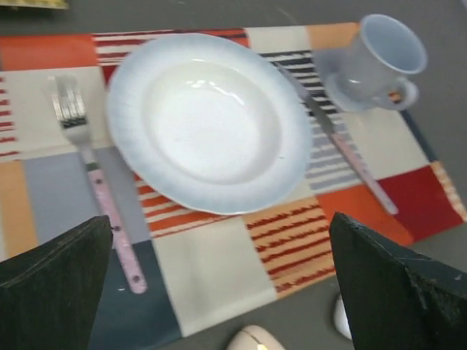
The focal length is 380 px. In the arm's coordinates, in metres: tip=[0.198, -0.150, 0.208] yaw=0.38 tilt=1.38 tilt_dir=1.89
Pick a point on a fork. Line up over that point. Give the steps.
Fork: pixel (64, 92)
Spot straight below the gripper: (148, 307)
Gap right in the picture ~ -0.103 m
Gap up in the picture ~ 0.191 m
Picture right, in the arm's axes = (cos(yaw), sin(yaw)) = (cos(0.38), sin(0.38)) = (0.929, 0.371)
Picture up, in the arm's axes = (-sin(yaw), cos(yaw)) = (-0.371, 0.929)
Move = gap right * picture right + gap up * picture up = -0.103 * (0.929, 0.371) + 0.191 * (-0.371, 0.929) = (-0.167, 0.139) m
Target = tip + move = (0.198, -0.150) + (-0.167, 0.139) = (0.031, -0.011) m
Distance to move = sqrt((-0.167)**2 + 0.139**2) = 0.217 m
Already lined up (within 0.02 m)? 0.217 >= 0.02, so no
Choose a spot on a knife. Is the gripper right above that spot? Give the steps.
Knife: pixel (326, 124)
Spot straight below the gripper: (148, 307)
Gap right in the picture ~ 0.196 m
Gap up in the picture ~ 0.226 m
Picture right, in the arm's axes = (cos(yaw), sin(yaw)) = (cos(0.38), sin(0.38)) = (0.929, 0.371)
Picture up, in the arm's axes = (-sin(yaw), cos(yaw)) = (-0.371, 0.929)
Move = gap right * picture right + gap up * picture up = 0.196 * (0.929, 0.371) + 0.226 * (-0.371, 0.929) = (0.098, 0.283) m
Target = tip + move = (0.198, -0.150) + (0.098, 0.283) = (0.296, 0.133) m
Distance to move = sqrt(0.098**2 + 0.283**2) = 0.299 m
Lined up (within 0.02 m)? 0.299 >= 0.02, so no
